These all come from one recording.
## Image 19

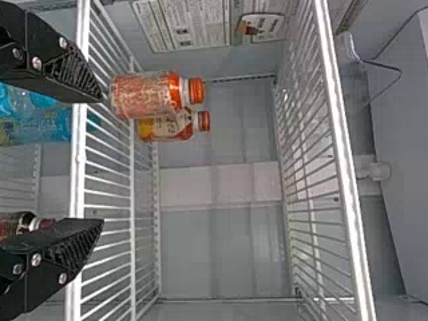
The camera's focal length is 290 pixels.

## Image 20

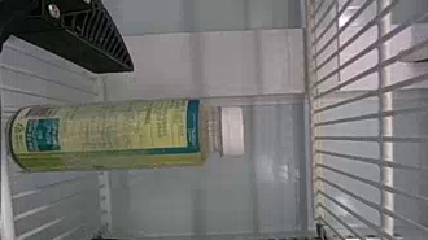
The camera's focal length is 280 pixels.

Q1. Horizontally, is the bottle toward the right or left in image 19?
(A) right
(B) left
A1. (B)

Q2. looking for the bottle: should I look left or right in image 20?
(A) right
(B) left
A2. (B)

